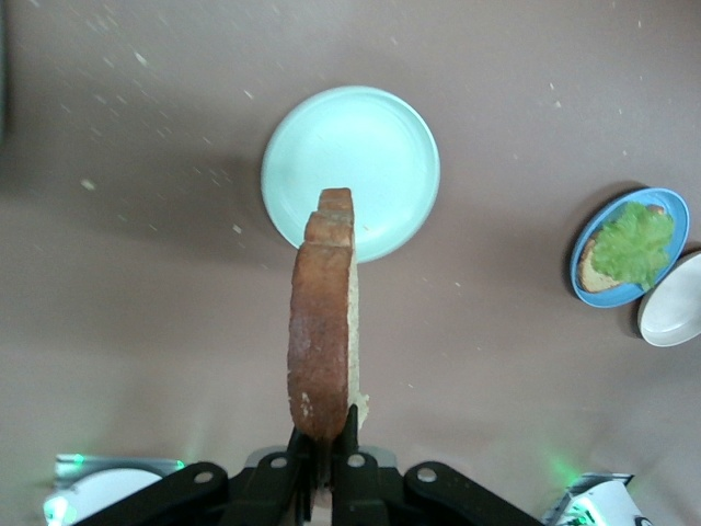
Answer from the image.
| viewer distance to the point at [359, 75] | 0.440 m |
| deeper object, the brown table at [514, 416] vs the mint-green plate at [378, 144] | the brown table |
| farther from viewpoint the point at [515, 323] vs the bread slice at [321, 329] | the point at [515, 323] |
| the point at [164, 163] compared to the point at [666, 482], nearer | the point at [164, 163] |
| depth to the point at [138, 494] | 0.103 m |
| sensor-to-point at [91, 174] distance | 0.421 m |
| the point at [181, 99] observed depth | 0.409 m |
